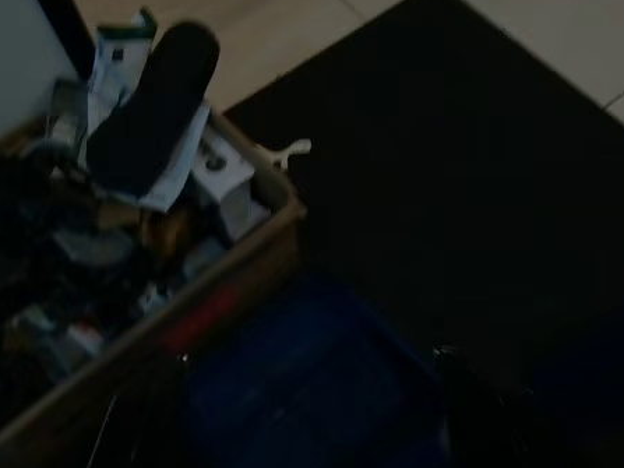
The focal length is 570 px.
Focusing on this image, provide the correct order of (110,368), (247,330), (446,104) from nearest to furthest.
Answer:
(110,368), (247,330), (446,104)

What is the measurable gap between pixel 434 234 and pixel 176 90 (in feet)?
1.119

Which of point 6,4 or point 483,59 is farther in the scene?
point 483,59

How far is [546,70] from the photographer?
79.4 cm

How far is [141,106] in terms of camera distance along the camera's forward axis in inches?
22.92

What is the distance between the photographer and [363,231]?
0.699m

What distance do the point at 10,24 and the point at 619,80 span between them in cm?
73.5

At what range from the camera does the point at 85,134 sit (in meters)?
0.603

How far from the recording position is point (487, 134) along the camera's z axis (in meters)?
0.754

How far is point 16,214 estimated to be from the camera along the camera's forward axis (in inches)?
20.58

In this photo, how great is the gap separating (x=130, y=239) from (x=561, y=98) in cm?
57.8

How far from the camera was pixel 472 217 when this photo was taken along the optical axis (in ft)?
2.300

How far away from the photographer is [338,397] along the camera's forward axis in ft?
1.997

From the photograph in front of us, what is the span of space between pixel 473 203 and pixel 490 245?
0.191 feet

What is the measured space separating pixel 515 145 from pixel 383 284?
0.833 ft

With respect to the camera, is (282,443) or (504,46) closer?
(282,443)

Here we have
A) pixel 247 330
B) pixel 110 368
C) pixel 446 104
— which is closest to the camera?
pixel 110 368

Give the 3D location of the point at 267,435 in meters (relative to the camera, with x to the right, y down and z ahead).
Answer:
(-0.048, 0.215, 0.593)

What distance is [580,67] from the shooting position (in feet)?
2.625

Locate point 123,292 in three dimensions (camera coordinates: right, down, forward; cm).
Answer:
(-18.9, 5.9, 55.3)

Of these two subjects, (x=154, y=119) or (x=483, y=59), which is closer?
(x=154, y=119)

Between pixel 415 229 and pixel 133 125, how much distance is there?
13.69 inches

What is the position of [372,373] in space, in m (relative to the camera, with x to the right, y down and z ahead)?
(0.065, 0.153, 0.619)
